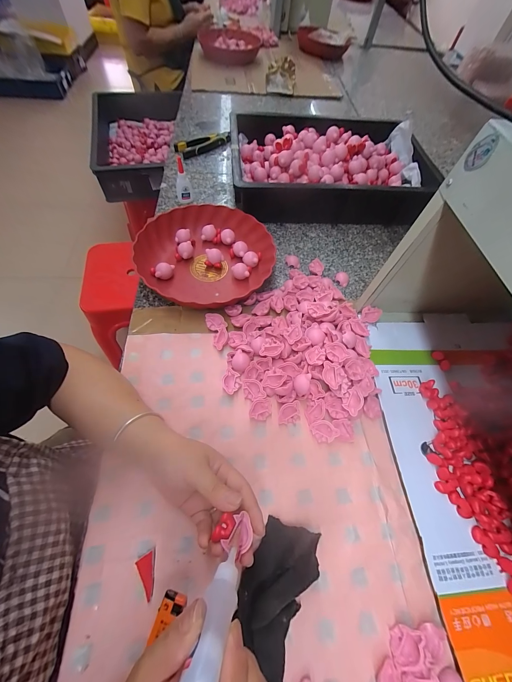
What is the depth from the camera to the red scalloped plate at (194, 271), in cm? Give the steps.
Opposite edges: (133, 256), (275, 256)
Physical size across the view: about 26.2 cm
Size in the image = 275 - 133 = 142 px
Focal length: about 260 px
Depth = focal length * physical size / size in the image = 260 * 26.2 / 142 = 48.0 cm
